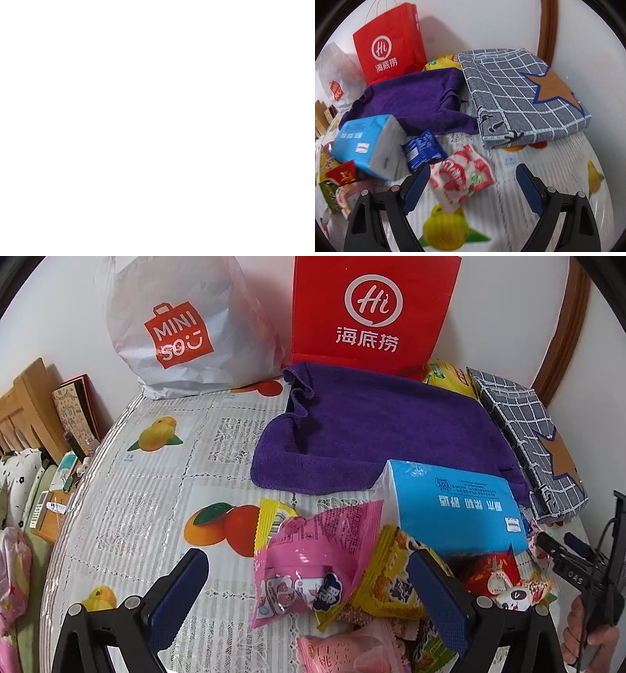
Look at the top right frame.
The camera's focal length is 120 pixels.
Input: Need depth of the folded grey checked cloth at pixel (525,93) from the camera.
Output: Looks like 224 millimetres.
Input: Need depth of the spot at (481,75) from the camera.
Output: Looks like 224 millimetres.
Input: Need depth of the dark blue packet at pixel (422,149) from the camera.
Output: Looks like 146 millimetres.
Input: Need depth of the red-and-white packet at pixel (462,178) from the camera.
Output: Looks like 123 millimetres.
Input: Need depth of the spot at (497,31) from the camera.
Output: Looks like 320 millimetres.
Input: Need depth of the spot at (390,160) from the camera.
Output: Looks like 132 millimetres.
